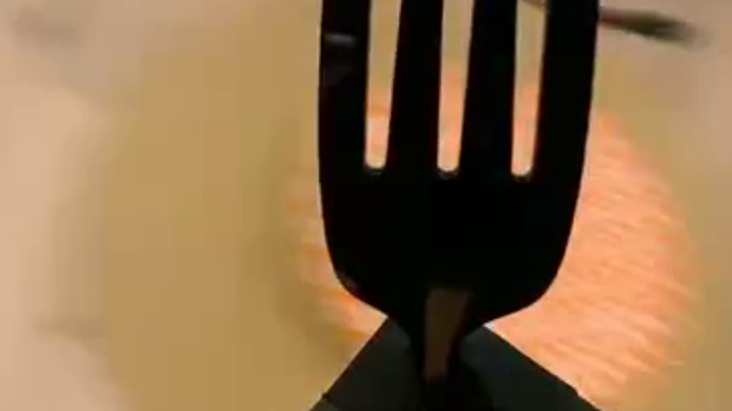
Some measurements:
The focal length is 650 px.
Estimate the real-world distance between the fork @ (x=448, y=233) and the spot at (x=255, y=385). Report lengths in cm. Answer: 23.2
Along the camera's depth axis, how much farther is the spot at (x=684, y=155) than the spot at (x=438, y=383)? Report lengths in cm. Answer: 35.6
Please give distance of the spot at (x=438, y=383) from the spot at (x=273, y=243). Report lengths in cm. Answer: 26.0
